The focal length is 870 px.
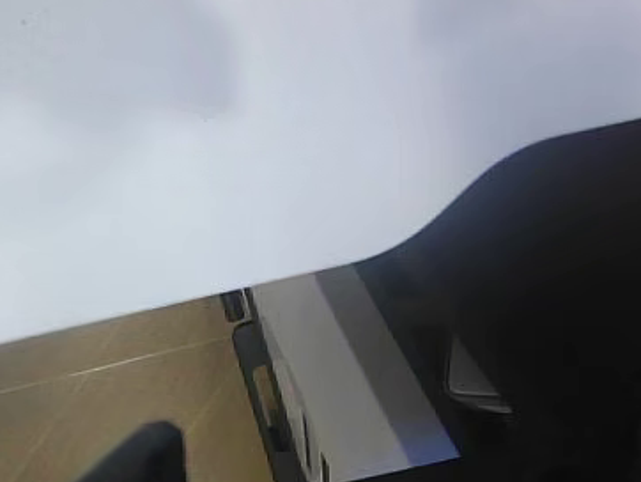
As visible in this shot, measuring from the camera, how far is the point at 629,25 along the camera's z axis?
24.7 centimetres

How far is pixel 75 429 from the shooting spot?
114.4 centimetres

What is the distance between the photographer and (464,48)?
0.793 ft

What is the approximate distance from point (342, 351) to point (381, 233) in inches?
18.55

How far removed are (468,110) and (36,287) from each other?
13.0 cm

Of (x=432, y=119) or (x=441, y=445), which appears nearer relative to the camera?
(x=432, y=119)

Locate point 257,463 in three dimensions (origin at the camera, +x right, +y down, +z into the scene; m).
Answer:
(-0.085, 0.305, 1.206)

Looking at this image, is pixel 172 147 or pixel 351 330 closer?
pixel 172 147

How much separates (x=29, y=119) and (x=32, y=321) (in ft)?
0.189

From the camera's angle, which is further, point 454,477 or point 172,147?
point 454,477

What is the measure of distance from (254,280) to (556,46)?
111mm

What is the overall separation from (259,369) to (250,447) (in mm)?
160

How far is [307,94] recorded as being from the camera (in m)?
0.240

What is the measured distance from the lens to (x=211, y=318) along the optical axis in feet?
3.681

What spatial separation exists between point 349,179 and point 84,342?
36.10 inches

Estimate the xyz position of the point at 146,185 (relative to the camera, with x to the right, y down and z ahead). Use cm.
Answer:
(-4.7, -1.5, 24.2)

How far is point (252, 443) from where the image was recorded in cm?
119.2

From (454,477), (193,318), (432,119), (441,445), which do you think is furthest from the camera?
(193,318)

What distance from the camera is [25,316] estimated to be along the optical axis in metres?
0.251

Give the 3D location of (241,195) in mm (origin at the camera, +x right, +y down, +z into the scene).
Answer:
(-22, -13, 247)

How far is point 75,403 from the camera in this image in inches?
44.53

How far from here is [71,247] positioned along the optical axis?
0.245 metres

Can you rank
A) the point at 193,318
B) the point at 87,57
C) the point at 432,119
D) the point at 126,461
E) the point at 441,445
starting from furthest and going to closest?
1. the point at 193,318
2. the point at 441,445
3. the point at 432,119
4. the point at 87,57
5. the point at 126,461
